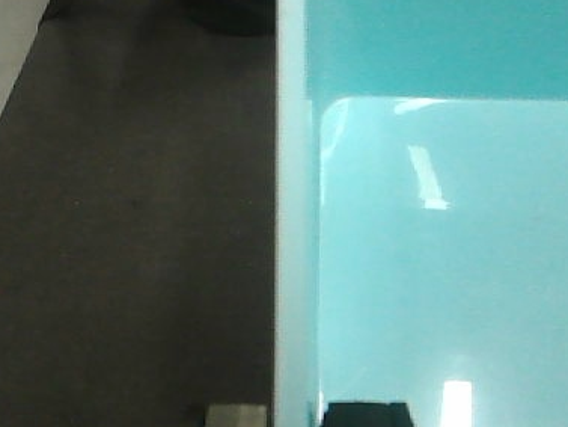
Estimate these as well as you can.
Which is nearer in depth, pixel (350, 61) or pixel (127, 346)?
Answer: pixel (350, 61)
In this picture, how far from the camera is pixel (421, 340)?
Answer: ~20.3 cm
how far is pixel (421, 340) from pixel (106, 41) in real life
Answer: ~55.7 cm
